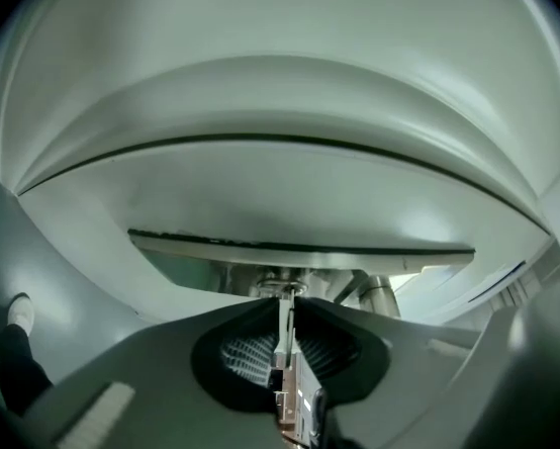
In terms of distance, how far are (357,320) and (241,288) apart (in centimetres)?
9.1

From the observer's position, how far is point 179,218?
0.094 meters

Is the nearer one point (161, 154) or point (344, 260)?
point (161, 154)

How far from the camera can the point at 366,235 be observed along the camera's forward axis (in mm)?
75

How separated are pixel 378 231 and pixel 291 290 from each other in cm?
7.2

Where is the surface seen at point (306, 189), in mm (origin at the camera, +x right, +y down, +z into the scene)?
(11, -14, 61)

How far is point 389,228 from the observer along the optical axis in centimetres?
7.0

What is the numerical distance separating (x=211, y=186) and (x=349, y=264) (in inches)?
3.71

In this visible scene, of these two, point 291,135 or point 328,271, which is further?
point 328,271

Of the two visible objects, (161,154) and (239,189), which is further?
(239,189)

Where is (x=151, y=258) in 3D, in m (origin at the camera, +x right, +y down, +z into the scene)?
(-0.113, 0.029, 0.111)

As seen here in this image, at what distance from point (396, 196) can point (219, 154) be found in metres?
0.077

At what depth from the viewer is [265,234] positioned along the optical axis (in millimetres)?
94

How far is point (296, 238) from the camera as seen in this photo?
9.4 cm

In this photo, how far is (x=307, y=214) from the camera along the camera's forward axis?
8.2 centimetres

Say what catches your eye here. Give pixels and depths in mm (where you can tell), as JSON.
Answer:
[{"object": "round keyhole", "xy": [280, 290], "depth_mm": 108}, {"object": "key", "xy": [289, 332]}]

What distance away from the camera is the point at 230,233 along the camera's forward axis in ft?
0.315

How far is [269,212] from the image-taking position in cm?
8.5
